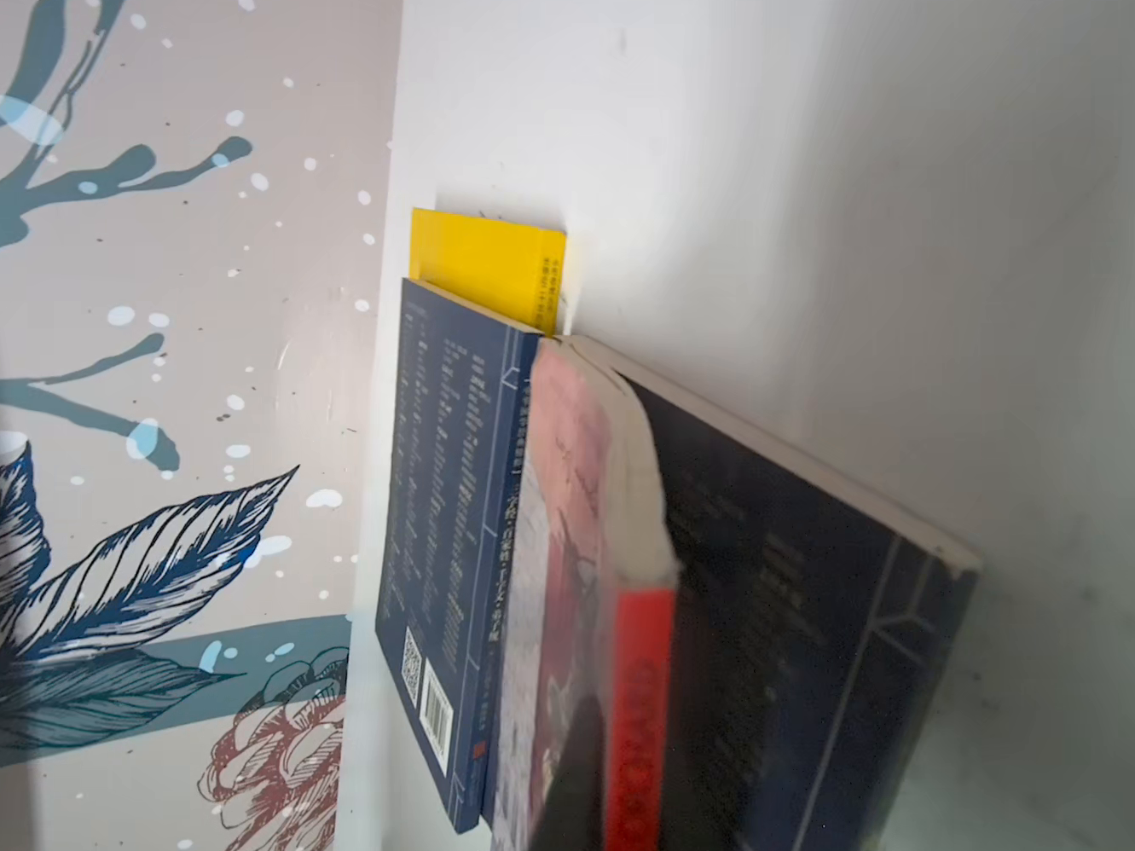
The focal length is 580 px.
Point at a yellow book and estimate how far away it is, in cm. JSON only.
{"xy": [493, 263], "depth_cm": 22.4}
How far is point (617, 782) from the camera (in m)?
0.067
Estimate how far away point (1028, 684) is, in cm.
8.7
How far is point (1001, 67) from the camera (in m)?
0.091
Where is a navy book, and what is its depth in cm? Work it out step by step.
Location: (465, 351)
Opposite edges: (434, 778), (472, 305)
Size in the image = √((472 - 434)² + (778 - 305)²) = 475 px
True size ≈ 18.6 cm
Depth = focal length · true size / size in the image = 580 · 18.6 / 475 = 22.7 cm
